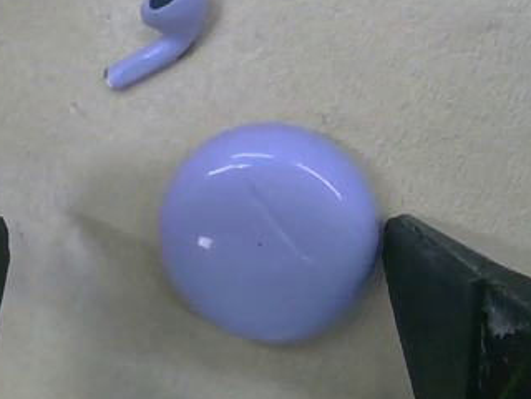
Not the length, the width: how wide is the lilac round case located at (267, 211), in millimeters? 48mm wide.
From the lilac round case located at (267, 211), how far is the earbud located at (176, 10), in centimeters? Around 4.8cm.
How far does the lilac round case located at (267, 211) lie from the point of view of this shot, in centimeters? Roughly 14.1cm from the viewpoint.
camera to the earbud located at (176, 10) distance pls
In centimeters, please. Maybe 14.4cm.
